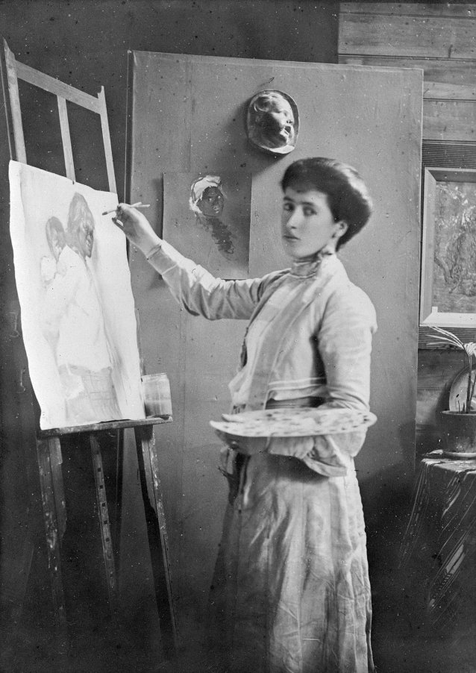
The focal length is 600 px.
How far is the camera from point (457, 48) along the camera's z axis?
1.80 metres

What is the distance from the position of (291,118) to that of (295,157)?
0.37 ft

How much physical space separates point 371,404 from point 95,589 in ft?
3.13

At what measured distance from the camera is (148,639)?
1.75m

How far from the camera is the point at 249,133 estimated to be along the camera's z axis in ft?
5.70

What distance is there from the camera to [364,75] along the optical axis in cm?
176

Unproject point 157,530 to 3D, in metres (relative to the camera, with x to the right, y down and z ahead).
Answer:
(-0.22, 0.54, 1.67)

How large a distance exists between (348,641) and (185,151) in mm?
1438

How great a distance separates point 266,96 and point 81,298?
2.56 feet

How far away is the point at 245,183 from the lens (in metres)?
1.74

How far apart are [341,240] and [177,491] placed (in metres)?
0.86

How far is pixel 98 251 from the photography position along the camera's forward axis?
1.64 m

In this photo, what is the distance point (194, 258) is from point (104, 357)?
384 mm

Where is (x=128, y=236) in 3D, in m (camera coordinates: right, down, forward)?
(-0.31, -0.28, 1.72)

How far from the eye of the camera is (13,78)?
4.83 feet

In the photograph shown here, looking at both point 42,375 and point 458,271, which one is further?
point 458,271

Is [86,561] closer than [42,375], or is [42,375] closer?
[42,375]

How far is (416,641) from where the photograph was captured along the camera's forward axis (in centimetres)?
182

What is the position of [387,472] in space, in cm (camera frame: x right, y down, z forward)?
(44, 40, 179)

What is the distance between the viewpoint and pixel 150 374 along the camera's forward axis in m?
1.74
